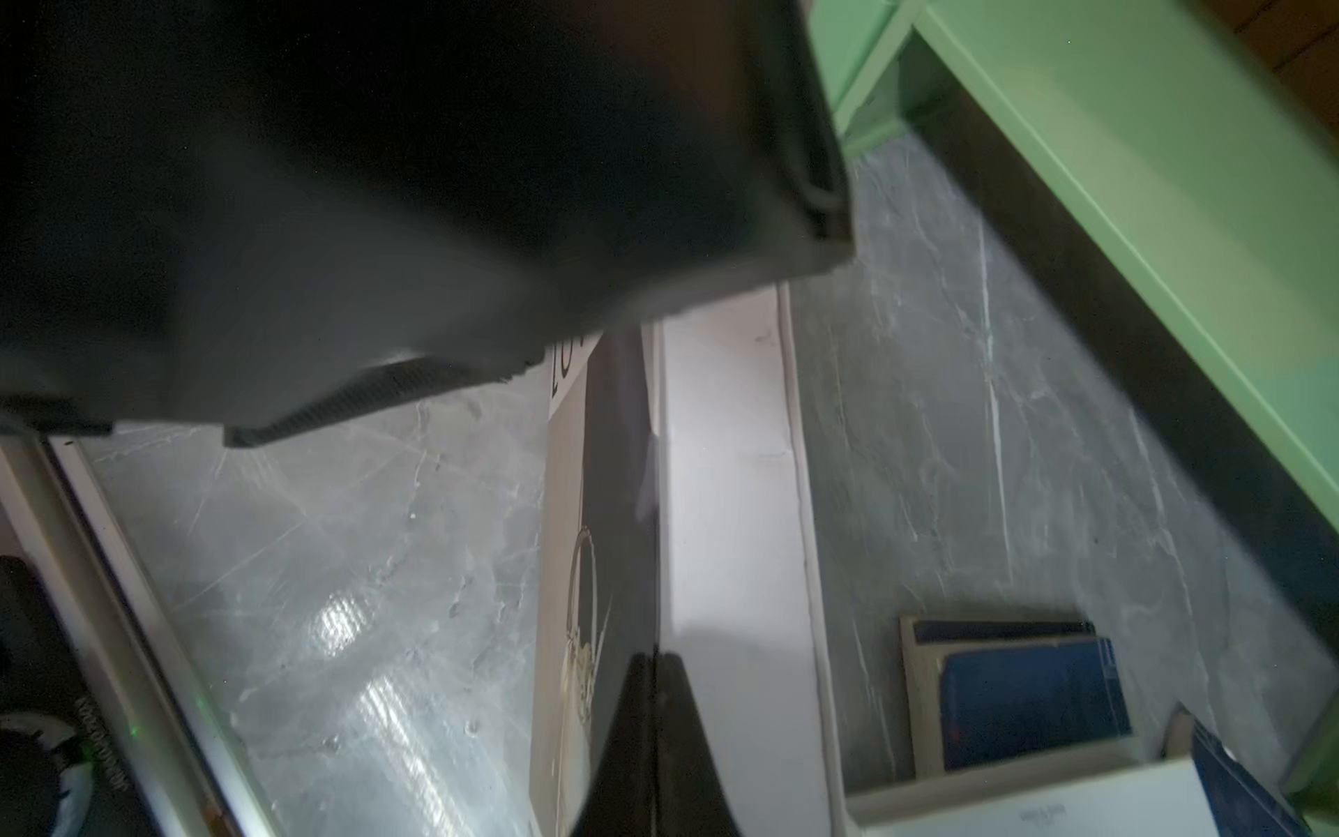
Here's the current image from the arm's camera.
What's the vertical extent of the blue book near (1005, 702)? Its top is 3.0 centimetres up.
